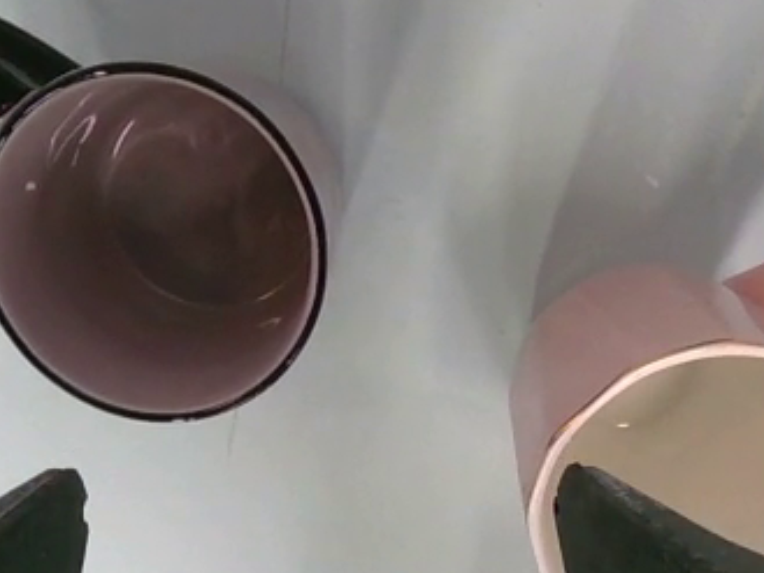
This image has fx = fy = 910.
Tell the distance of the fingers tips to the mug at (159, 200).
17.5 centimetres
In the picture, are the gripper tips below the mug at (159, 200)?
yes
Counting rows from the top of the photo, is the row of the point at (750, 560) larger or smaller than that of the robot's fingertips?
larger
